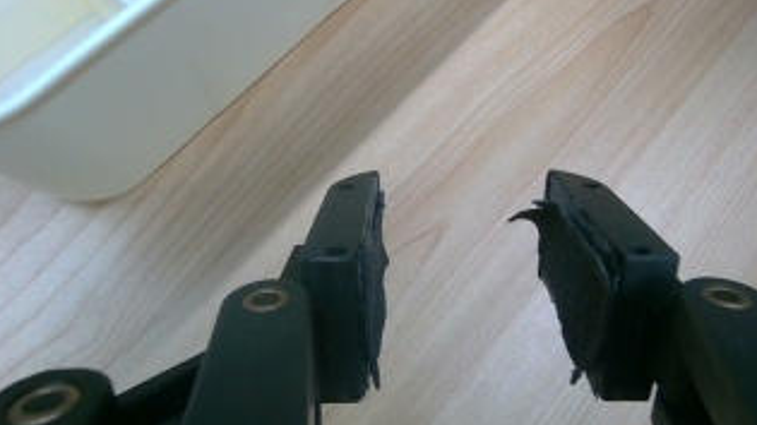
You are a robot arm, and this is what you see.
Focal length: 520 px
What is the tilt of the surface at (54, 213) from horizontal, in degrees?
0

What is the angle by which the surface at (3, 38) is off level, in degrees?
57

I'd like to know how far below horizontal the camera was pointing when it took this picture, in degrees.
76

